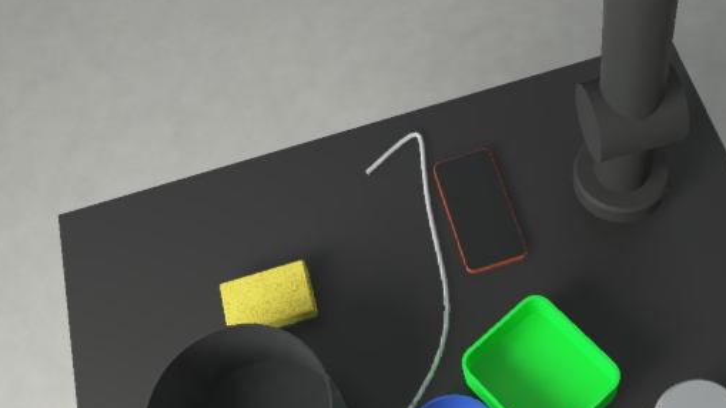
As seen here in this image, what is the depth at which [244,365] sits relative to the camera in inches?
42.86

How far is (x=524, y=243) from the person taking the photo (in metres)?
1.092

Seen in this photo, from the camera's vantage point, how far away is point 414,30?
2.461m

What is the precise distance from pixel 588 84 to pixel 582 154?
0.529ft

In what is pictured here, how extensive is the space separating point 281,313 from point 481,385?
256 mm

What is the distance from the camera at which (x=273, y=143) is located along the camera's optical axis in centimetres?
237.4

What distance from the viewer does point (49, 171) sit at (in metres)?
2.456

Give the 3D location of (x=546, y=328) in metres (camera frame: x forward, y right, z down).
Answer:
(1.043, 0.212, 0.144)

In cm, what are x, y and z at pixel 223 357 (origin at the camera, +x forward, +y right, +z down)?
(104.9, -15.7, 17.4)

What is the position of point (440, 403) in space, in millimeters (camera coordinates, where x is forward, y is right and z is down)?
(1000, 84, 219)

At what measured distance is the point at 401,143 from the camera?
1192mm

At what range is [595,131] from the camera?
95.4 centimetres

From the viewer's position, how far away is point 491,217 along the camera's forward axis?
1.115m

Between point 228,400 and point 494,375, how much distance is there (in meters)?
0.309

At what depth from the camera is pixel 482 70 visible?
93.03 inches

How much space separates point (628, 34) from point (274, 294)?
0.511 meters
